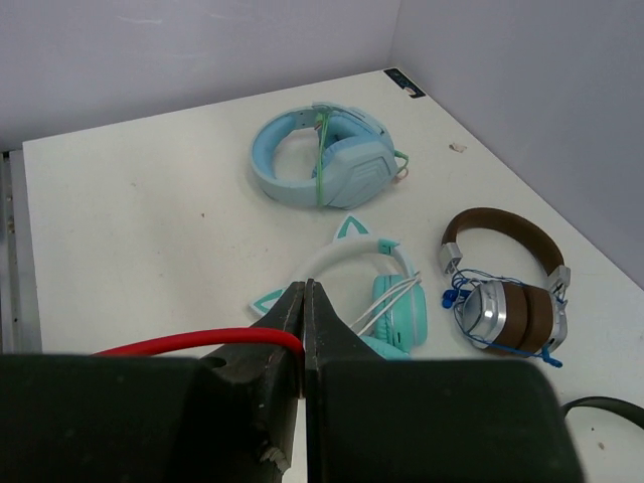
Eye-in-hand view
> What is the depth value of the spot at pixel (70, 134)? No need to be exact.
62 cm
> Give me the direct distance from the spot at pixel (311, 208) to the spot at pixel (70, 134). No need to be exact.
41 cm
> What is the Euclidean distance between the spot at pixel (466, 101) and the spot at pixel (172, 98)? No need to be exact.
52 cm
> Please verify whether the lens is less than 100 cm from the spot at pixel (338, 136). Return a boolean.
True
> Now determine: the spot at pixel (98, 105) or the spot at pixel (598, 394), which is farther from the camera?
The spot at pixel (98, 105)
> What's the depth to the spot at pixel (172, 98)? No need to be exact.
69 cm
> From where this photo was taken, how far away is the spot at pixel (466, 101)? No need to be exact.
70 cm
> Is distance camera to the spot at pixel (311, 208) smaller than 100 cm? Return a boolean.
True
